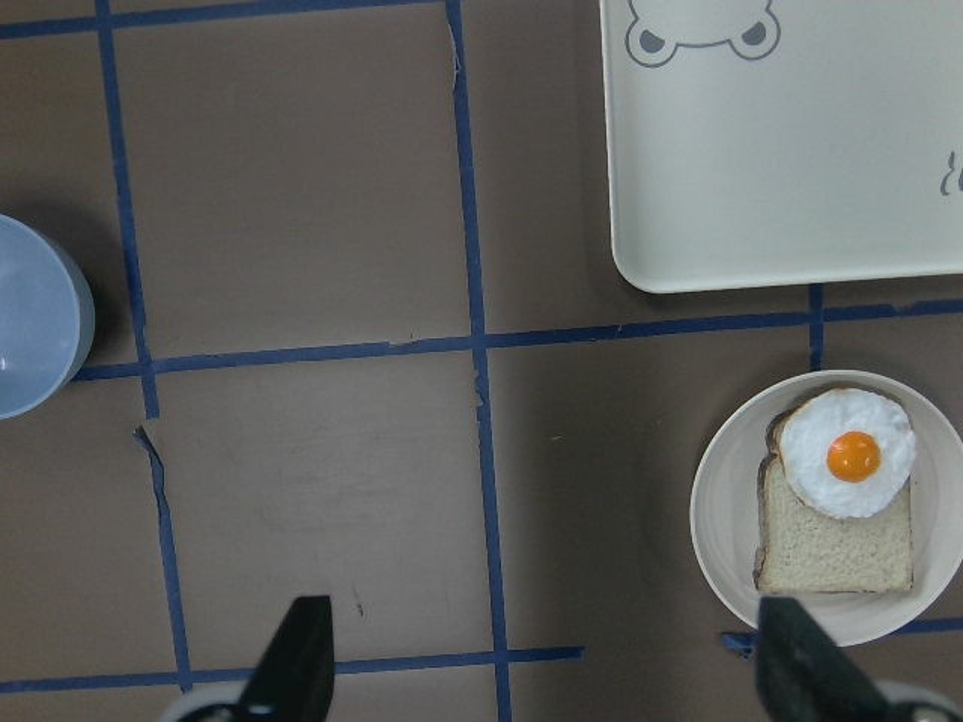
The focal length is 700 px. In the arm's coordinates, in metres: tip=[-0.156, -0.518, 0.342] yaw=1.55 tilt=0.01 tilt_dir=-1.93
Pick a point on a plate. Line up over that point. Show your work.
Plate: at (724, 527)
Going straight down, the gripper lands at: (507, 393)
Gap right in the picture ≈ 0.158 m
Gap up in the picture ≈ -0.100 m
Picture right, in the arm's axes = (cos(yaw), sin(yaw)) = (cos(1.55), sin(1.55)) = (0.021, 1.000)
Picture up, in the arm's axes = (-sin(yaw), cos(yaw)) = (-1.000, 0.021)
Move = gap right × picture right + gap up × picture up = 0.158 × (0.021, 1.000) + (-0.100) × (-1.000, 0.021) = (0.103, 0.156) m
Goal = tip + move = (-0.156, -0.518) + (0.103, 0.156) = (-0.053, -0.362) m
Distance to move = √(0.103² + 0.156²) = 0.187 m
Lined up before the move (within 0.02 m)? 0.187 ≥ 0.02, so no
